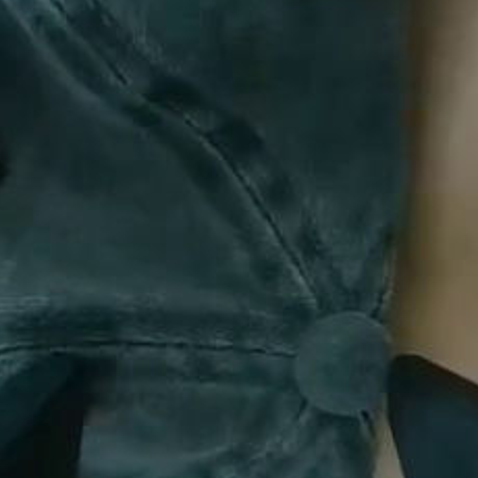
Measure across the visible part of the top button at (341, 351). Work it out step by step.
Actual size ≈ 1.7 cm
Edges: (341, 314), (341, 414)
Size in the image = 414 − 314 = 100 px
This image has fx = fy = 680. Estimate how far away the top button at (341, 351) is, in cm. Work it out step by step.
Depth = focal length × actual size / size in the image = 680 × 1.7 / 100 = 11.6 cm
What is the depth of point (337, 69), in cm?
10.7
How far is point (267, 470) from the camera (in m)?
0.12
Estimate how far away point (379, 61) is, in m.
0.11
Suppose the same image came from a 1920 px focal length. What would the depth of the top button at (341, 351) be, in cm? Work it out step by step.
Depth = focal length × actual size / size in the image = 1920 × 1.7 / 100 = 32.6 cm
